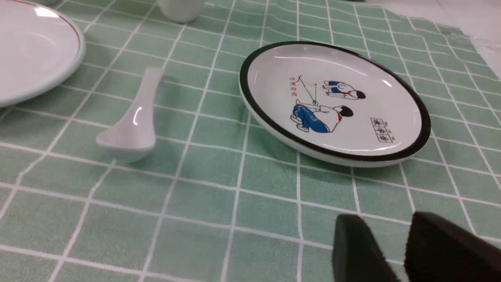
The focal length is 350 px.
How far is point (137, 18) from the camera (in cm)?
43.3
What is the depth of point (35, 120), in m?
0.286
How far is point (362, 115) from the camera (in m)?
0.370
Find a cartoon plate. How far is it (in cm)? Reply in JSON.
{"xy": [333, 102], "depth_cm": 37.8}
